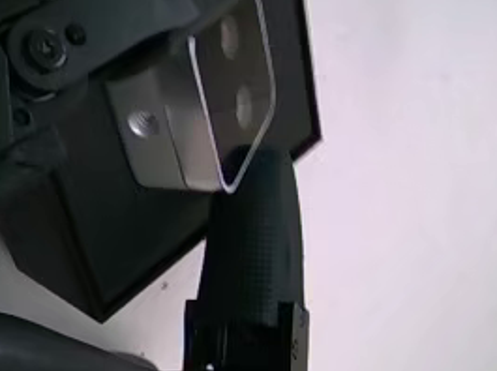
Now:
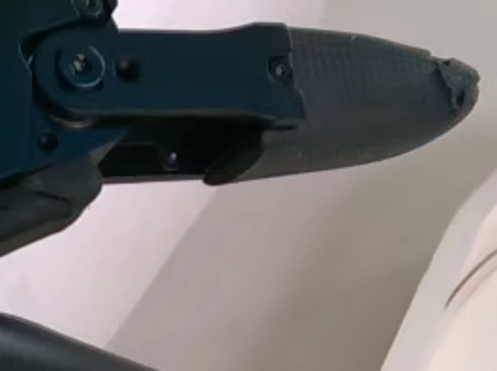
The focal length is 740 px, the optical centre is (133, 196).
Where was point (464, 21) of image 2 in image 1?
out of view
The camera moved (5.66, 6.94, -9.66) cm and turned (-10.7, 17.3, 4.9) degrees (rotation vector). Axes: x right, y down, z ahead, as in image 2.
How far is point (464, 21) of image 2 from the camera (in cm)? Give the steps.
Same point in image 1: out of view, so can't triangulate
Estimated depth ≈ 107.0 cm
